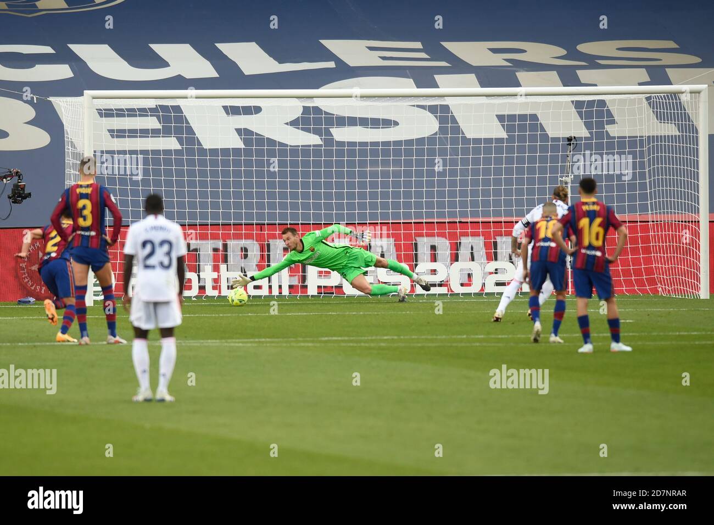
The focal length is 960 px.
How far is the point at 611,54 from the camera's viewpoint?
98.7 feet

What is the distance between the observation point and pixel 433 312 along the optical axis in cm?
1780

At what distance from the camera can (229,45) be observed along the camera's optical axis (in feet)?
98.2

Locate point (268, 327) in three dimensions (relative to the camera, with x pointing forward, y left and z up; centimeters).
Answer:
(1510, 139, -103)

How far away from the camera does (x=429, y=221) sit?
24094 millimetres

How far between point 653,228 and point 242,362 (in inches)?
604

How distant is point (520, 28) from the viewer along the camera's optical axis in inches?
1197

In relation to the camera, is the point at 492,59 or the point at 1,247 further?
the point at 492,59

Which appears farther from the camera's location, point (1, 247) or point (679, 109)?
point (679, 109)

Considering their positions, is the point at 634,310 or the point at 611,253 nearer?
the point at 634,310

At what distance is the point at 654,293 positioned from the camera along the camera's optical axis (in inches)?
925

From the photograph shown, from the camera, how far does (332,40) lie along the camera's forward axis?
3014 cm

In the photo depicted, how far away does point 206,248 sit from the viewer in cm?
2336

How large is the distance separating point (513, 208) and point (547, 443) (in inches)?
782

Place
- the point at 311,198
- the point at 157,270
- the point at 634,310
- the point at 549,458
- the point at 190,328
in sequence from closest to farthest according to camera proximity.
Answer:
the point at 549,458 < the point at 157,270 < the point at 190,328 < the point at 634,310 < the point at 311,198

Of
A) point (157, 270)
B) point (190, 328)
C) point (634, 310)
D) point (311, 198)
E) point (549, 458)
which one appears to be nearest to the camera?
point (549, 458)

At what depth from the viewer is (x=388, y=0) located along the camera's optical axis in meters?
30.7

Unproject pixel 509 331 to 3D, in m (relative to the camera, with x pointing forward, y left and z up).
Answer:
(14.13, -2.25, -1.03)

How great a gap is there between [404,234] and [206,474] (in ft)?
60.5

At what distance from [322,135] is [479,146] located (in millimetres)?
5039

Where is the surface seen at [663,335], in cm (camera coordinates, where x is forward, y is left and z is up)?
(1344, -431, -103)

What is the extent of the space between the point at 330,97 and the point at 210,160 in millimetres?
9734

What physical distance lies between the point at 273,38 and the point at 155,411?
23.9m
